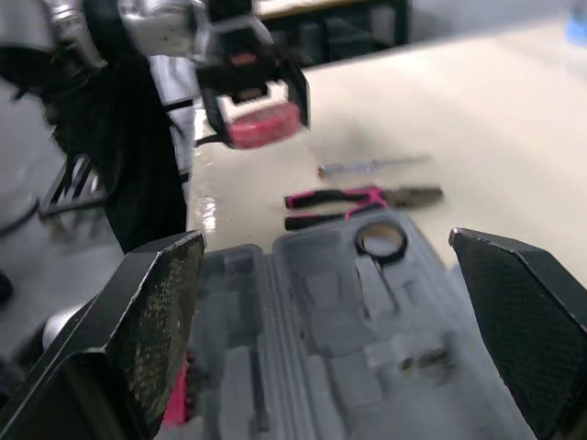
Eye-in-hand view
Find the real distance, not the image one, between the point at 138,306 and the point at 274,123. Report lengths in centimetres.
21.7 cm.

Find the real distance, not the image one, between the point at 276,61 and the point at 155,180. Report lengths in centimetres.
64.9 cm.

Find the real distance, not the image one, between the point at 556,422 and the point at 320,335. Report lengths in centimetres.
18.7 cm.

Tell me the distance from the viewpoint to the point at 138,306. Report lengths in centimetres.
6.2 cm.

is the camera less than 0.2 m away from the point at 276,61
No.

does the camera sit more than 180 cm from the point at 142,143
No.

